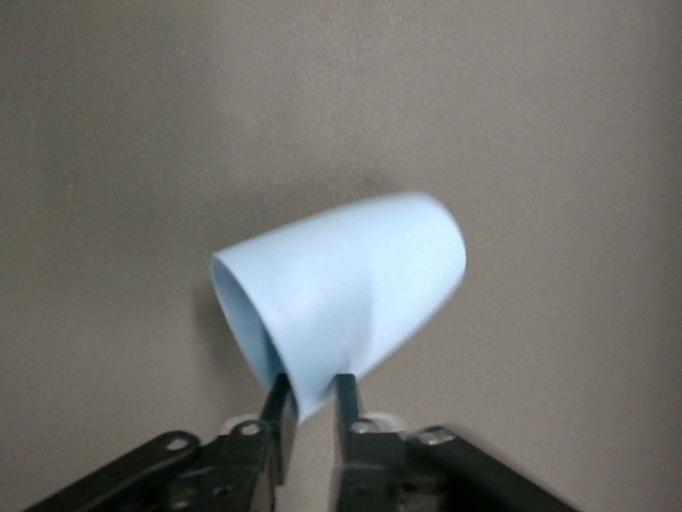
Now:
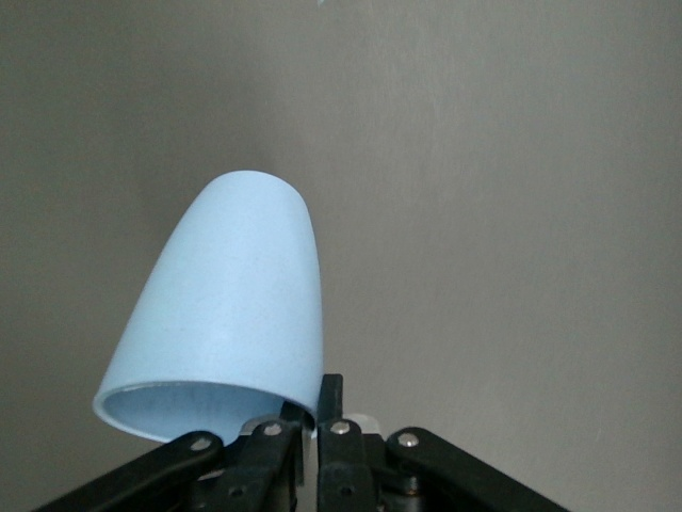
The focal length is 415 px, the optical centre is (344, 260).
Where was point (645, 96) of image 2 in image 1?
[604, 163]
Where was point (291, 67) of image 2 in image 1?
[232, 23]
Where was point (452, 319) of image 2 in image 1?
[374, 373]
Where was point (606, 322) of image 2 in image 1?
[536, 397]
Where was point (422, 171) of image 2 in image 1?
[369, 189]
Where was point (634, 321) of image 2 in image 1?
[562, 399]
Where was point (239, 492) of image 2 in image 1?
on the gripper
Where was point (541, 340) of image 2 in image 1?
[468, 410]
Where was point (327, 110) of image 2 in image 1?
[268, 88]
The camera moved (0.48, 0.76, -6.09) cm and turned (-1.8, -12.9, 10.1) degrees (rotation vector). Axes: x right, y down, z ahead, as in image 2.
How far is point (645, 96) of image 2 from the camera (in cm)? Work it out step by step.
Same point in image 1: (604, 163)
Lens distortion: small
Without the rotation = (604, 163) rotated by (1.8, 12.9, -10.1) degrees = (733, 66)
Shift in x = 733 - 645 = 88 px
Pixels from centre = 733 - 344 = 389 px
Depth = (focal length * move right - pixels from centre * move ahead) / shift = (415 * 0.48 - 389 * (-6.09)) / 88 = (199.2 - (-2369.01)) / 88 = 2568.21 / 88 = 29.2 cm
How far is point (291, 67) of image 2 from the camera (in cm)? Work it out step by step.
Same point in image 1: (232, 23)
Lens distortion: small
Without the rotation = (232, 23) rotated by (1.8, 12.9, -10.1) degrees = (287, 31)
Shift in y = 31 - 67 = -36 px
Pixels from centre = 31 - 260 = -229 px
Depth = (focal length * move down - pixels from centre * move ahead) / shift = (415 * 0.76 - (-229) * (-6.09)) / (-36) = (315.4 - 1394.61) / (-36) = -1079.21 / (-36) = 30.0 cm
